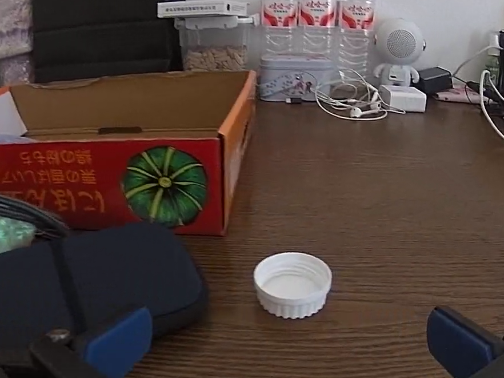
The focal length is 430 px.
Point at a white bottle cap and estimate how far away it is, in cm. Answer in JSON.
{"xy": [291, 281], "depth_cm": 22.6}
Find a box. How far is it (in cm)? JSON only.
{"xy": [151, 147], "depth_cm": 25.3}
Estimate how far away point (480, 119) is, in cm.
58.6
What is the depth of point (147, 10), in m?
0.57
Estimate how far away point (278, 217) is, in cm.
31.4
